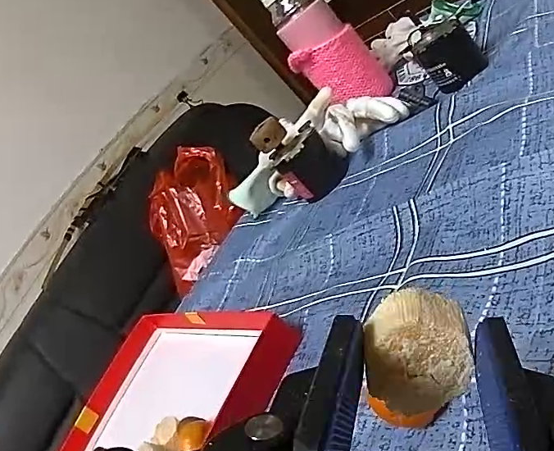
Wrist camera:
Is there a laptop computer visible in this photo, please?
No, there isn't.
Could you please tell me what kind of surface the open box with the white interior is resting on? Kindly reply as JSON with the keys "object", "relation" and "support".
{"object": "open box with white interior", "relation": "on", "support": "blue patterned cloth"}
Please determine how far apart pixel (145,169) and the spot at (333,46) are.
Approximately 1086 mm.
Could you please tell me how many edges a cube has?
A cube has twelve edges.
What is the depth value of the pale chunk at (416,354)?
Approximately 108 mm.
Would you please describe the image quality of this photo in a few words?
Slightly soft and grainy
